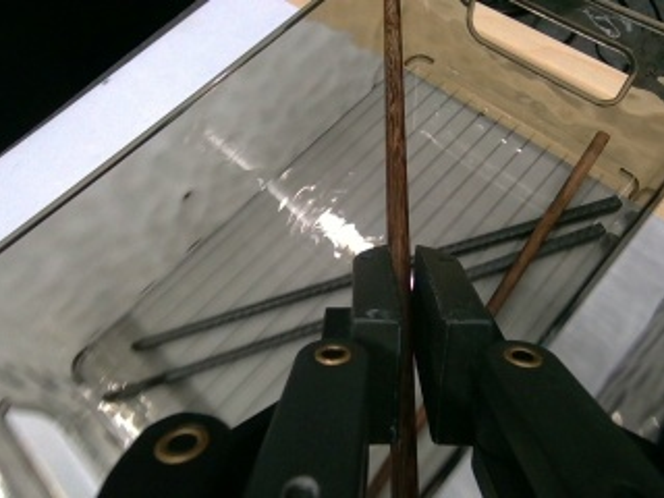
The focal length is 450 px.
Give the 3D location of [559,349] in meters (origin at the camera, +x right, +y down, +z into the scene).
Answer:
(0.098, 0.044, 0.189)

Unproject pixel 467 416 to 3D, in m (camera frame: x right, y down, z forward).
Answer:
(0.023, 0.028, 0.075)

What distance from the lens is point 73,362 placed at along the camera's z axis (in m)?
0.214

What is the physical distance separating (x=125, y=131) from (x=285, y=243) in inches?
5.13

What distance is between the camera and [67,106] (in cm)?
29.3

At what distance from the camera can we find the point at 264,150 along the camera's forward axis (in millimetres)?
227

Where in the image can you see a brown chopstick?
(391, 125)

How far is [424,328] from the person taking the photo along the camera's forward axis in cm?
8.6

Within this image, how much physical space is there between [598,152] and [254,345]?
0.631ft

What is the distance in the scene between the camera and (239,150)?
0.704 feet

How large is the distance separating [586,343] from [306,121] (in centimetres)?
17.1

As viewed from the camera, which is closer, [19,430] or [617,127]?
[19,430]

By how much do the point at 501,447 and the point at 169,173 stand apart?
0.171 m

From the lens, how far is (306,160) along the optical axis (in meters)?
0.247

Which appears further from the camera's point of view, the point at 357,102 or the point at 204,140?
the point at 357,102

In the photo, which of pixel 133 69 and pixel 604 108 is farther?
pixel 133 69

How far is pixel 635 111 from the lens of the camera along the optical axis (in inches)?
7.50

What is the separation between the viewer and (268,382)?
7.88 inches
